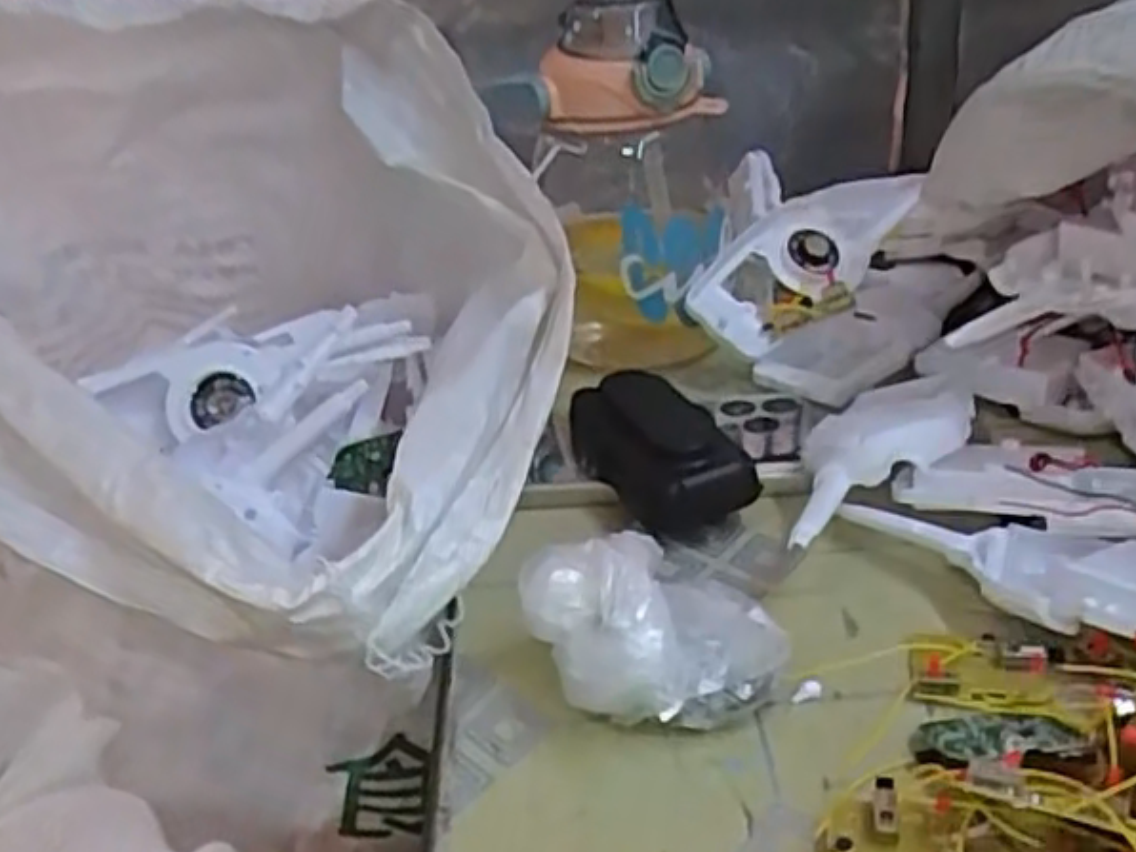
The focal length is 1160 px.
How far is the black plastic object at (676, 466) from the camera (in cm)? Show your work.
Edge pixels: (580, 389), (725, 524)
Physical size ≈ 8.5 cm
Size in pixels = √((725 - 580)² + (524 - 389)²) = 198 px
Depth = focal length · physical size / size in pixels = 1160 · 8.5 / 198 = 49.8 cm
